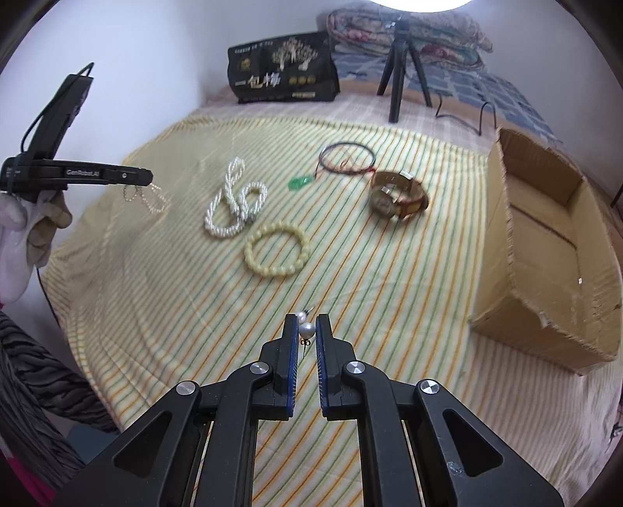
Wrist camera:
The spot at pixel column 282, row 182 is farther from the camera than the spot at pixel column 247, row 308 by 3.0 inches.
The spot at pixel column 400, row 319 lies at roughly 6.5 inches from the camera.
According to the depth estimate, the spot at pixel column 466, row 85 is 20.6 inches from the camera.
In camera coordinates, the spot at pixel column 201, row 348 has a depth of 6.8 inches.
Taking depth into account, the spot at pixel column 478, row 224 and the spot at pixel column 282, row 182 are 8.6 inches apart.
